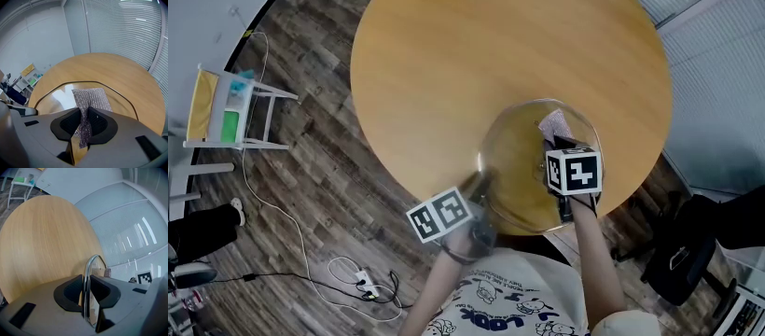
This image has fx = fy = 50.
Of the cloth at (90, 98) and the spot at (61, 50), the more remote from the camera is the spot at (61, 50).
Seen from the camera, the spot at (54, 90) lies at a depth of 0.250 meters.
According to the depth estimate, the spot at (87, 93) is 0.116 meters from the camera.
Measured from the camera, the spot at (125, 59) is 0.384 meters away.
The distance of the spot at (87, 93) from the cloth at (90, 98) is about 0.014 meters.
